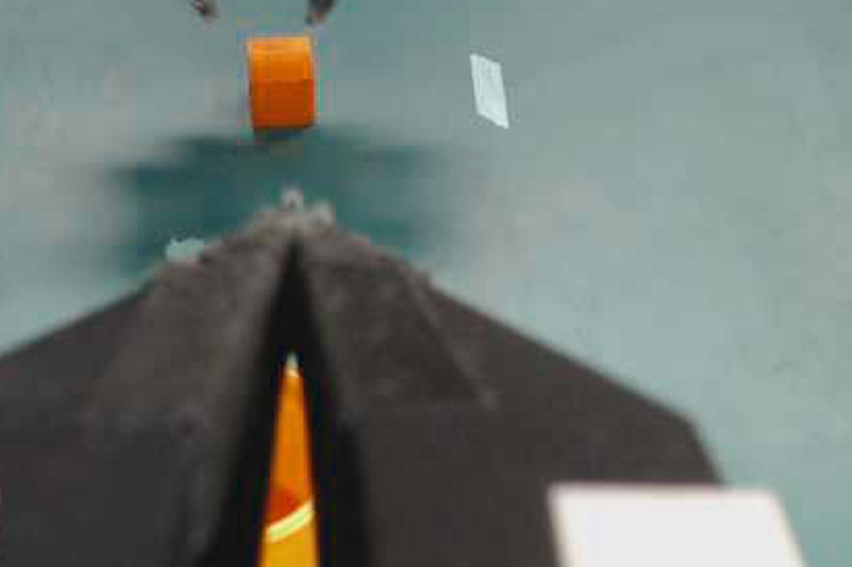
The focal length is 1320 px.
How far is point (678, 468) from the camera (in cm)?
6.7
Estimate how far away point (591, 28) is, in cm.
54.1
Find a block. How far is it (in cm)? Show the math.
Location: (281, 84)
Endpoints: (280, 36), (284, 134)
Size in the image = √((284 − 280)² + (134 − 36)²) = 98 px
Real size ≈ 3.6 cm
Depth = focal length × real size ÷ size in the image = 1320 × 3.6 ÷ 98 = 48.5 cm
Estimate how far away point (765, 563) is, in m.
0.060
